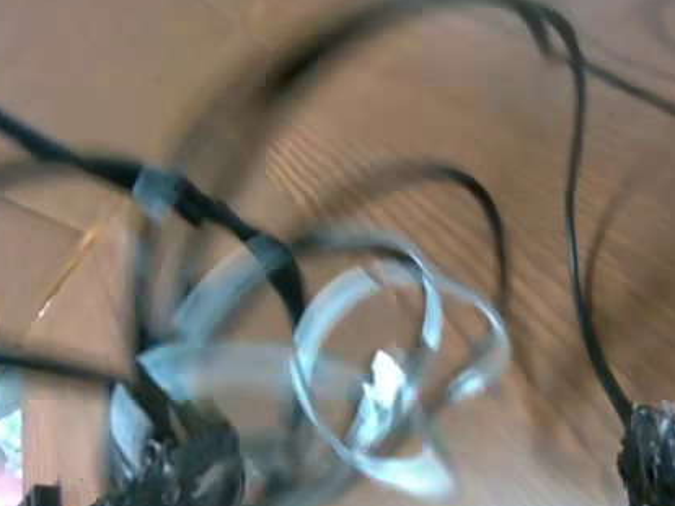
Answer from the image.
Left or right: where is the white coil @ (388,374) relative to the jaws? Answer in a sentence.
The side of the gripper that the white coil @ (388,374) is on is the left.
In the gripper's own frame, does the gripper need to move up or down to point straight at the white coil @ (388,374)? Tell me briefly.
Shift down.
